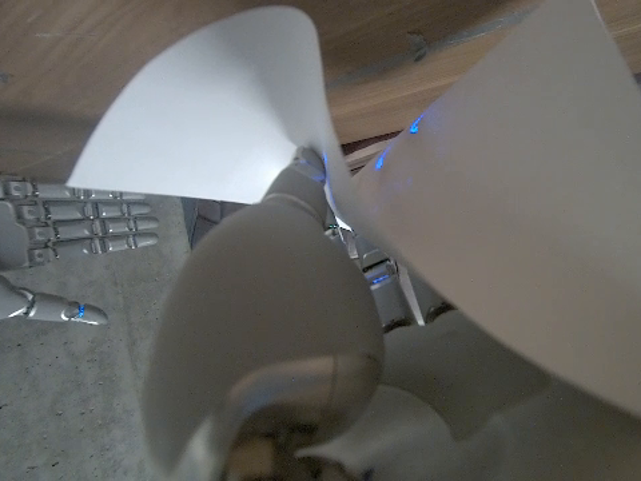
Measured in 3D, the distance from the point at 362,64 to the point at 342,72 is 2 centimetres.
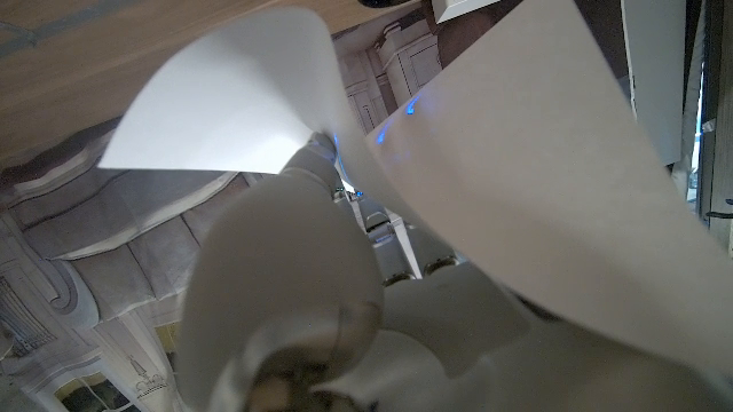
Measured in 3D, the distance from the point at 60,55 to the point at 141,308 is 59 centimetres.
